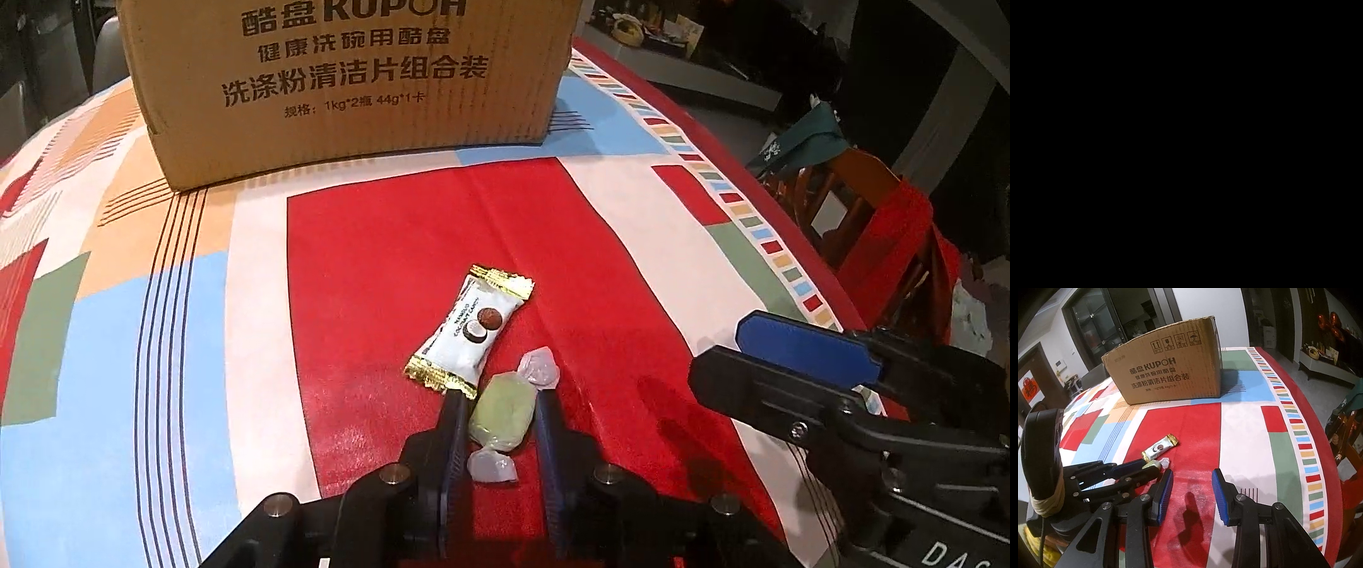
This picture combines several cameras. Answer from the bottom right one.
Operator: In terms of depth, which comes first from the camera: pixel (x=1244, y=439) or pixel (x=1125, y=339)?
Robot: Pixel (x=1244, y=439).
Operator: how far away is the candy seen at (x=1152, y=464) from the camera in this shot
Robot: 17.4 cm.
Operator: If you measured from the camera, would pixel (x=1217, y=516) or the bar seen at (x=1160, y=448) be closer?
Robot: Pixel (x=1217, y=516).
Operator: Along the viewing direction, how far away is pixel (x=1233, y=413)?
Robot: 21.1 cm.
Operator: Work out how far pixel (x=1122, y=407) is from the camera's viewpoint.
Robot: 32.4 cm.
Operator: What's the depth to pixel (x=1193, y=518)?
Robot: 12.8 cm.
